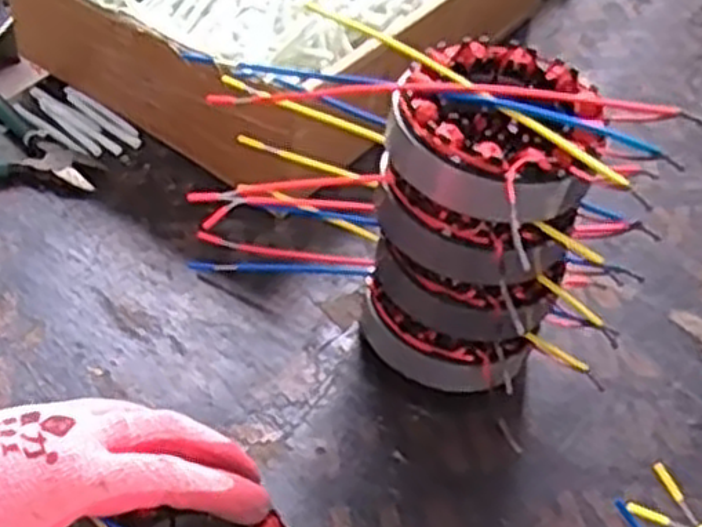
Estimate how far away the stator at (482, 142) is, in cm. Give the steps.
Edges: (391, 116), (604, 116)
Real span ≈ 8.9 cm
Span in the image = 604 - 391 = 213 px
Focal length ≈ 940 px
Depth = focal length × real span / span in the image = 940 × 8.9 / 213 = 39.3 cm
